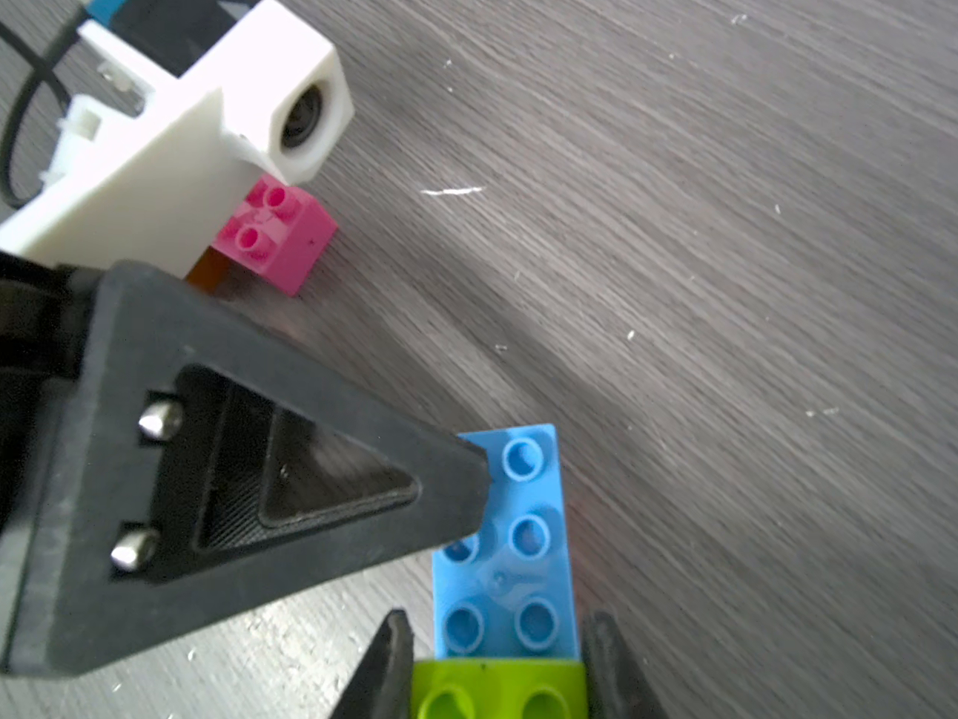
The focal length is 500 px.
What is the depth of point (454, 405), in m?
0.162
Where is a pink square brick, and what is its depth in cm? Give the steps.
Pixel: (276, 234)
Endpoints: (252, 271), (303, 191)
Apparent size = √((303 - 252)² + (271 - 191)²) = 95 px
True size ≈ 3.0 cm
Distance from the camera = focal length · true size / apparent size = 500 · 3.0 / 95 = 15.8 cm
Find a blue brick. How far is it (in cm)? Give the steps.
Pixel: (503, 593)
Endpoints: (438, 550), (566, 541)
Apparent size = √((566 - 438)² + (550 - 541)²) = 128 px
True size ≈ 2.8 cm
Distance from the camera = focal length · true size / apparent size = 500 · 2.8 / 128 = 10.9 cm
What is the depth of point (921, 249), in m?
0.152
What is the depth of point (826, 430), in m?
0.142
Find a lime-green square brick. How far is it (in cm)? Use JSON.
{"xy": [498, 713], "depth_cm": 8.2}
